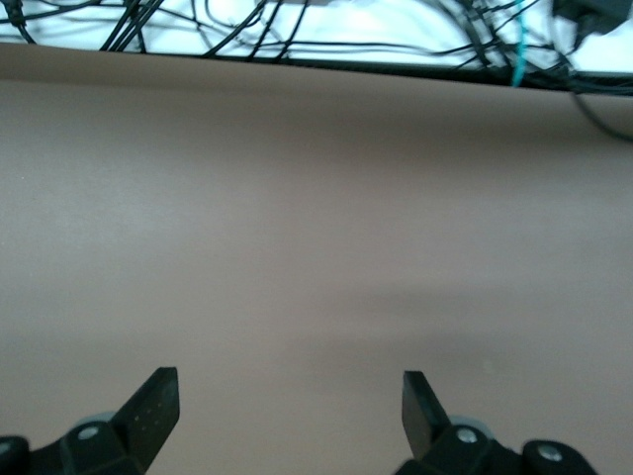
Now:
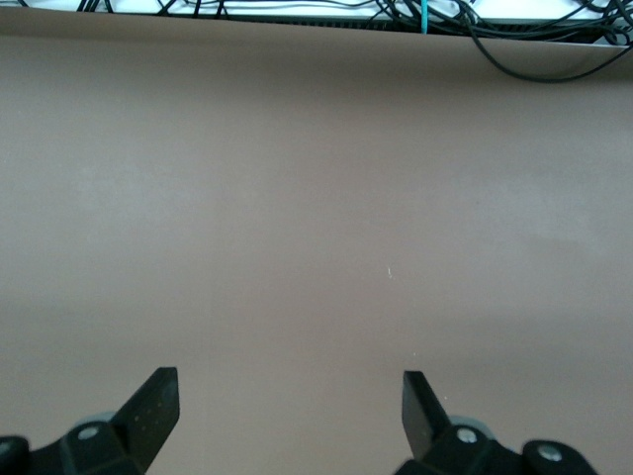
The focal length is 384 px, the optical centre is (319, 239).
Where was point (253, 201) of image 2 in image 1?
[327, 288]
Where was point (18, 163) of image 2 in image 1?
[18, 246]
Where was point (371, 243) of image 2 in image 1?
[466, 335]
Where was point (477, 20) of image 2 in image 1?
[572, 73]
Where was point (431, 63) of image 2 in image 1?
[527, 122]
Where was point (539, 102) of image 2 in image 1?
out of view
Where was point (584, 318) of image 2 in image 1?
out of view
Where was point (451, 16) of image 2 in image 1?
[545, 68]
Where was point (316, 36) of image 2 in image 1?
[396, 87]
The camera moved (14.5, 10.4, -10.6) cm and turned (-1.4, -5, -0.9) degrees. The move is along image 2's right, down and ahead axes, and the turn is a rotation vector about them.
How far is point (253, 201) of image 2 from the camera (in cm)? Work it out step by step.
In image 1: (327, 288)
Lens distortion: small
With the camera's turn undone = (327, 288) rotated by (1.4, 5, 0.9) degrees = (360, 279)
Disparity in x = 360 − 253 = 107 px
Pixels from centre = 360 − 319 = 41 px
Depth = (focal length × move right − pixels from centre × move ahead) / disparity = (384 × 14.5 − 41 × (-10.6)) / 107 = (5568 − (-434.6)) / 107 = 6002.6 / 107 = 56.1 cm
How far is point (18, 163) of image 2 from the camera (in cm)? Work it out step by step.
In image 1: (18, 246)
Lens distortion: small
With the camera's turn undone = (18, 246) rotated by (1.4, 5, 0.9) degrees = (69, 232)
Disparity in y = 232 − 163 = 69 px
Pixels from centre = 232 − 239 = -7 px
Depth = (focal length × move down − pixels from centre × move ahead) / disparity = (384 × 10.4 − (-7) × (-10.6)) / 69 = (3993.6 − 74.2) / 69 = 3919.4 / 69 = 56.8 cm
